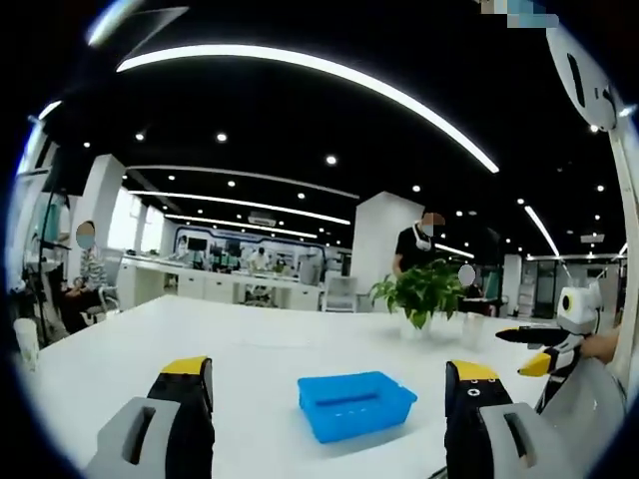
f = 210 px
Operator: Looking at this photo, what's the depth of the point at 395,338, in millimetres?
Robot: 787 millimetres
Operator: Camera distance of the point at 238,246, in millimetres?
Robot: 5333 millimetres
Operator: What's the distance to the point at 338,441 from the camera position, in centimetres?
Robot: 21.5 centimetres
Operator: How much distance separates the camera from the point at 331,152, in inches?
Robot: 112.6 inches
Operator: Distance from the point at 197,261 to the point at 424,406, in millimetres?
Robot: 5860 millimetres
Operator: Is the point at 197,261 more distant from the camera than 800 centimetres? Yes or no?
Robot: no
